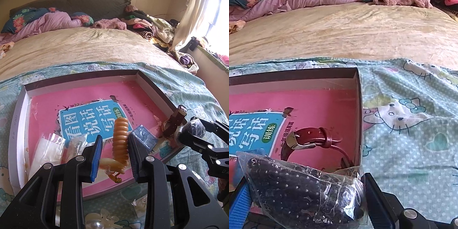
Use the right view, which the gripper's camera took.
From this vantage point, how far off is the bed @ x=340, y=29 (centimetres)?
59.3 cm
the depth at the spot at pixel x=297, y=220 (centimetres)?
8.3 cm
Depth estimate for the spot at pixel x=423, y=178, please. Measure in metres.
0.164 m
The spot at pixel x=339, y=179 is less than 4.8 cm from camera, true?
No
